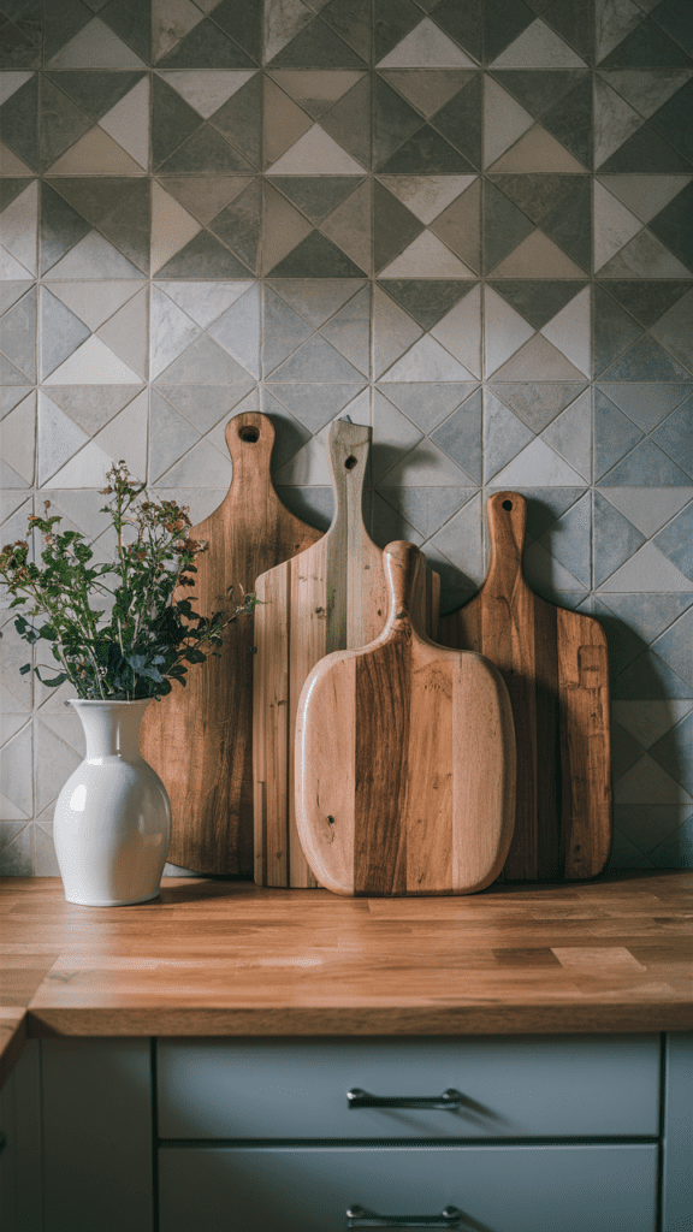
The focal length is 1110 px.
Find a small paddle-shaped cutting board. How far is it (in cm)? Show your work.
Location: (225, 682)
Edges: (195, 868), (258, 413)
Apparent size = √((258 − 195)² + (868 − 413)²) = 459 px
True size ≈ 52.1 cm
Depth = focal length × true size ÷ apparent size = 1110 × 52.1 ÷ 459 = 126.0 cm
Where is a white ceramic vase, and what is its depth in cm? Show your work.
Location: (112, 813)
Edges: (110, 905), (112, 703)
Apparent size = √((112 − 110)² + (905 − 703)²) = 202 px
True size ≈ 20.7 cm
Depth = focal length × true size ÷ apparent size = 1110 × 20.7 ÷ 202 = 113.7 cm
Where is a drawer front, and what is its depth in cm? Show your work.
Location: (421, 1072)
Edges: (158, 1087), (657, 1087)
Apparent size = 657 − 158 = 499 px
True size ≈ 41.2 cm
Depth = focal length × true size ÷ apparent size = 1110 × 41.2 ÷ 499 = 91.6 cm
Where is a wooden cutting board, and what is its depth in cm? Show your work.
Location: (308, 633)
Edges: (256, 881), (363, 426)
Apparent size = √((363 − 256)² + (881 − 426)²) = 467 px
True size ≈ 52.3 cm
Depth = focal length × true size ÷ apparent size = 1110 × 52.3 ÷ 467 = 124.3 cm
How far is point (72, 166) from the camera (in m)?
1.285
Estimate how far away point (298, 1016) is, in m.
0.889
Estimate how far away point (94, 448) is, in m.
1.289
